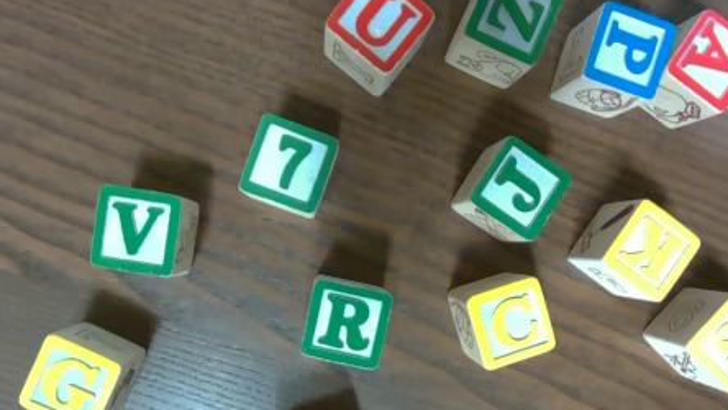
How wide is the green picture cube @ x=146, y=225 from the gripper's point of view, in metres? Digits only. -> 0.035
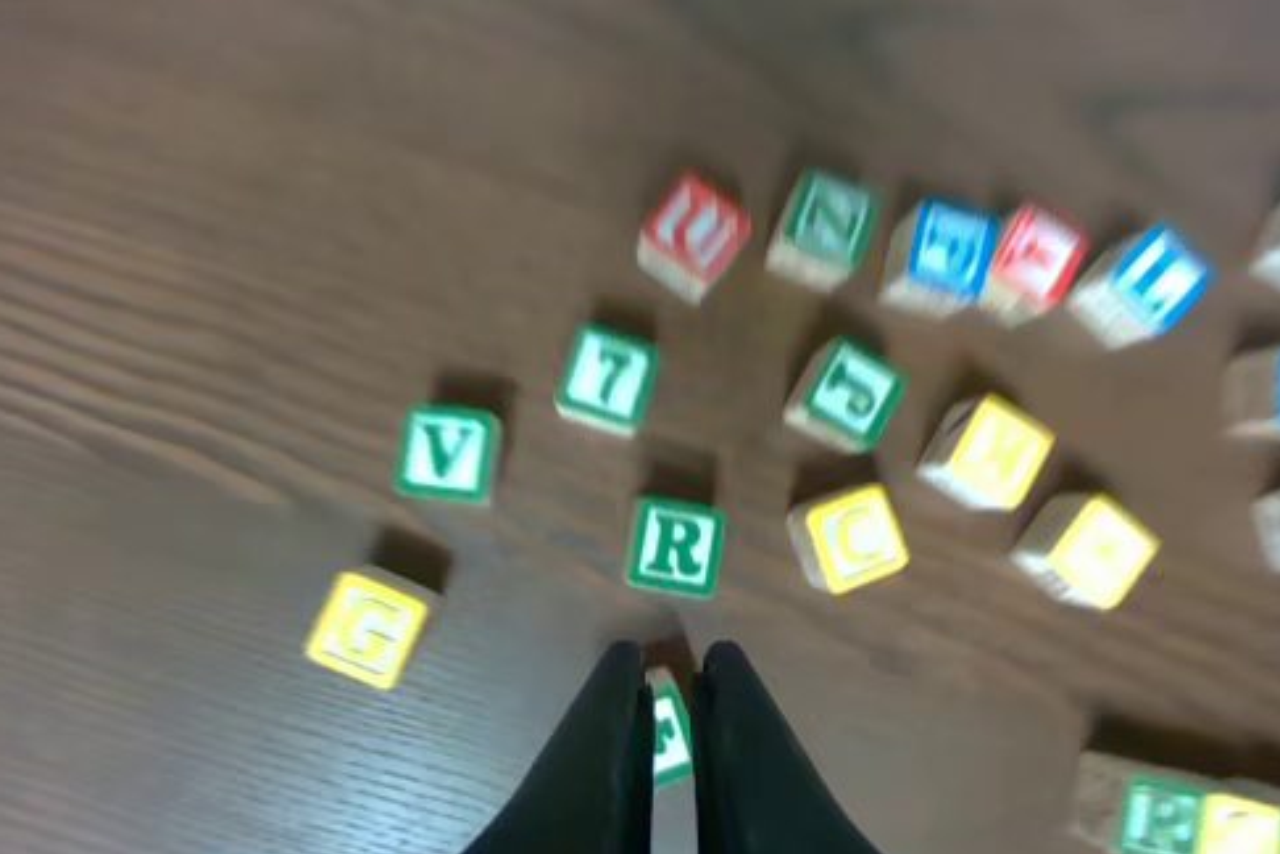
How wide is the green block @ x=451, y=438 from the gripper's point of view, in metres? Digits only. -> 0.031
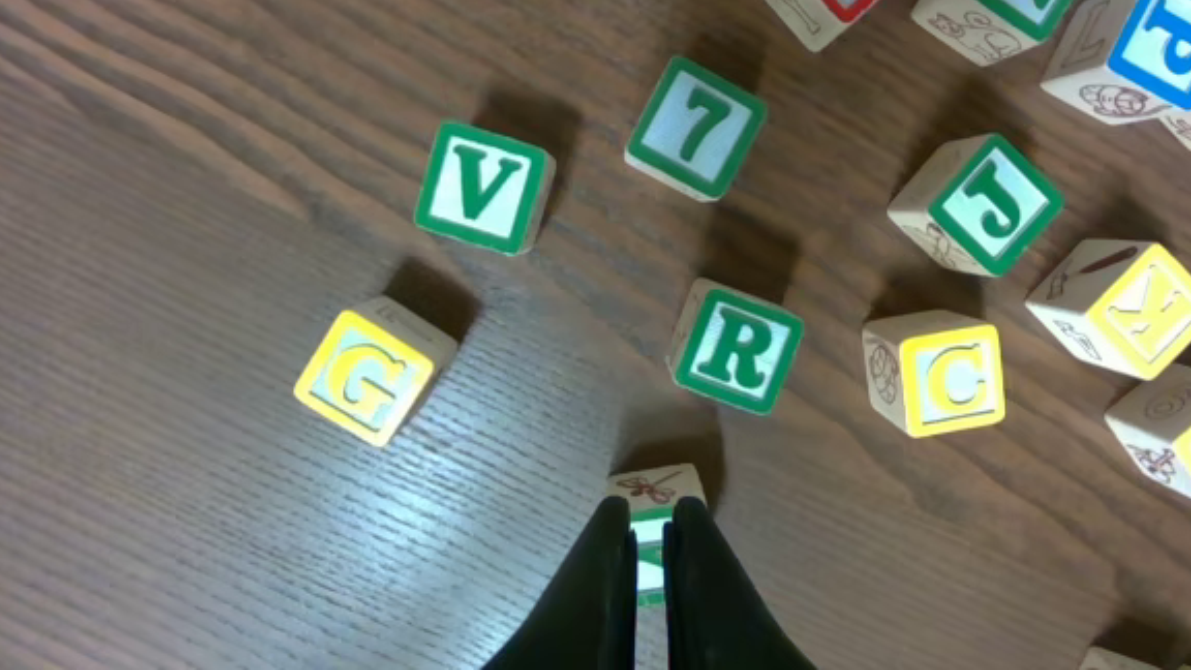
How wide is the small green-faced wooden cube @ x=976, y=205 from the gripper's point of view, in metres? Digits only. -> 0.038
